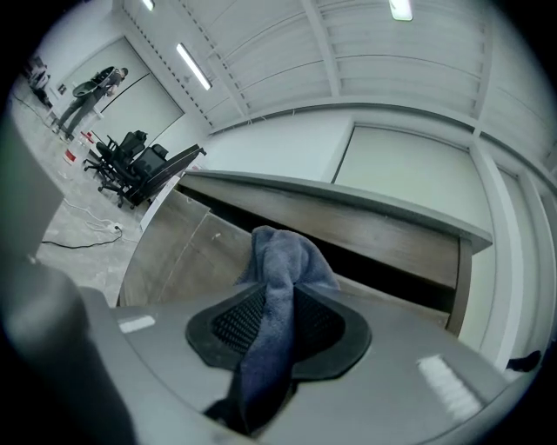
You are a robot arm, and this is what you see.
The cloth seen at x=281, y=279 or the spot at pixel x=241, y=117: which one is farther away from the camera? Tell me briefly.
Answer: Probably the spot at pixel x=241, y=117.
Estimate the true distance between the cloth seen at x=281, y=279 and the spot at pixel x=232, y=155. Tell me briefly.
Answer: Best guess: 2.00 m.
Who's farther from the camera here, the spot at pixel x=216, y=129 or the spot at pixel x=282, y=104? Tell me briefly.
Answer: The spot at pixel x=216, y=129 is the farther one.
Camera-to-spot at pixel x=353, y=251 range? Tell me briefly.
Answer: The depth is 0.11 m.
